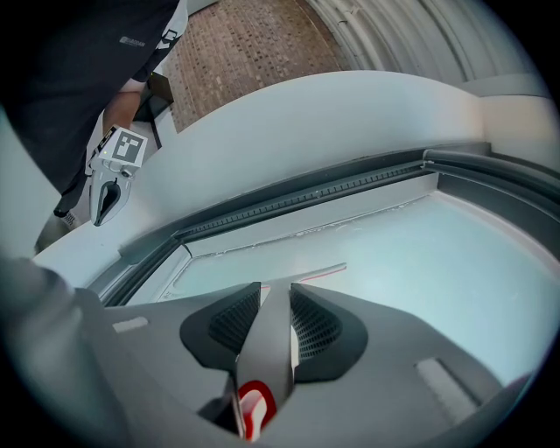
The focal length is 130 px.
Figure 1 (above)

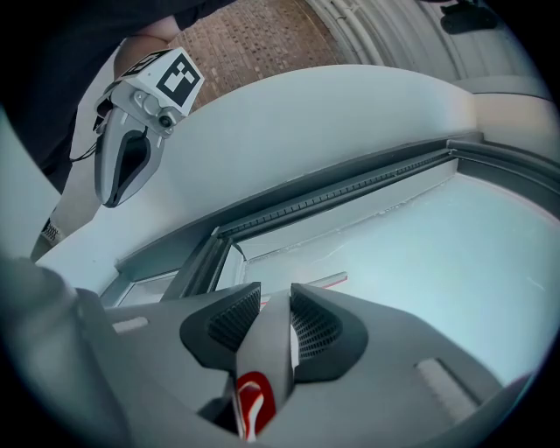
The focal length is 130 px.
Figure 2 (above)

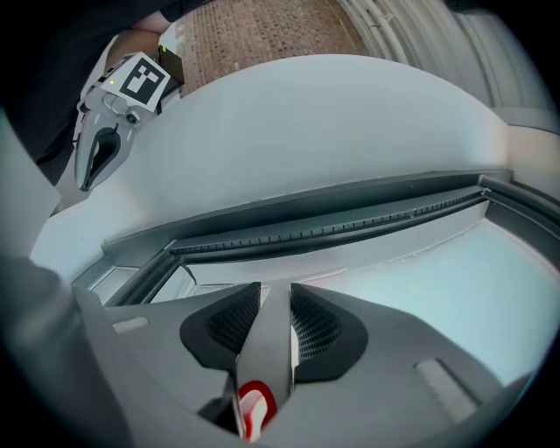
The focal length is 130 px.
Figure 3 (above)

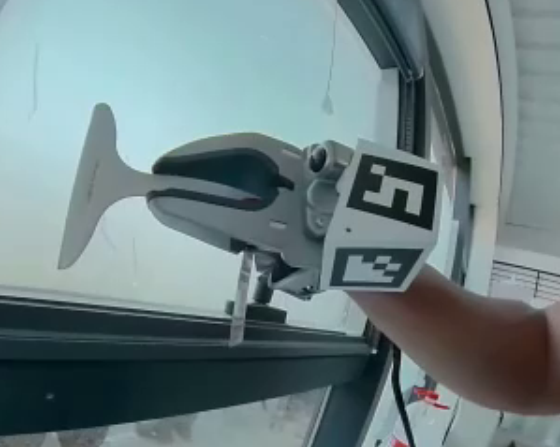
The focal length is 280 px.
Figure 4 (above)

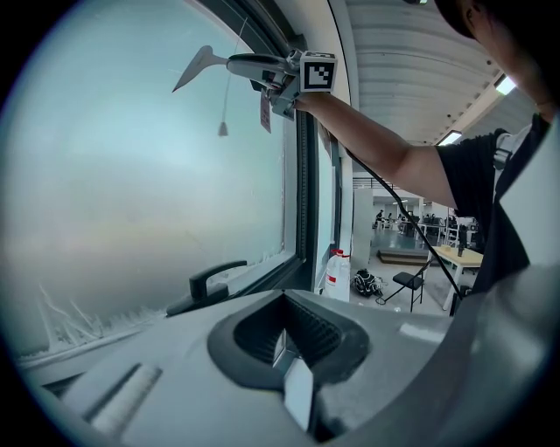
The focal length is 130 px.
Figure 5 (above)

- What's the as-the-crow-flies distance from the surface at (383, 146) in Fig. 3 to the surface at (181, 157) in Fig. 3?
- 40.5cm
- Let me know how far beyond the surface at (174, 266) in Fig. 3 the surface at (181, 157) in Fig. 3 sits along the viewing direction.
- 3.3cm
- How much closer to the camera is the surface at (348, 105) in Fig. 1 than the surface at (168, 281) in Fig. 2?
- 14.1cm
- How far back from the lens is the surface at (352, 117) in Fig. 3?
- 17.9cm
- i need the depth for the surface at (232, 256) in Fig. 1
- 30.3cm
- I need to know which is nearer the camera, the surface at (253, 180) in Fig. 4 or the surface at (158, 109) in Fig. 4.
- The surface at (253, 180) in Fig. 4
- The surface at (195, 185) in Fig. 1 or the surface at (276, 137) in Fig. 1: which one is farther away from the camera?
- The surface at (195, 185) in Fig. 1
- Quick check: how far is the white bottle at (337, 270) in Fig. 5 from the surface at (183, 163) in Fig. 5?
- 148.2cm
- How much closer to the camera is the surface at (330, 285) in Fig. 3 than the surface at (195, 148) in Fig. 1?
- 13.7cm
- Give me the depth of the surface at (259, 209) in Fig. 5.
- 38.5cm
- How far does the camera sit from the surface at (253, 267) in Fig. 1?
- 25.0cm
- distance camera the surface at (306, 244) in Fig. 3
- 18.3cm
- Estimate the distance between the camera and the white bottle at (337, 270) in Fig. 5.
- 130.5cm
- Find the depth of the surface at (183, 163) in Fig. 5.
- 18.1cm
